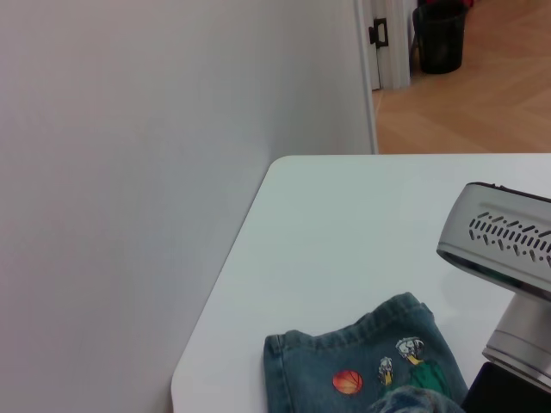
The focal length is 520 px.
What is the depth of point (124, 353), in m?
0.466
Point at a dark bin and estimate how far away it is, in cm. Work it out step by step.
Location: (440, 35)
Endpoints: (416, 37), (463, 37)
Apparent size = 463 - 416 = 47 px
True size ≈ 18.3 cm
Distance = focal length · true size / apparent size = 520 · 18.3 / 47 = 202.5 cm
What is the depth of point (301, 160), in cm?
77.1
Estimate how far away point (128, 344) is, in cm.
47.1
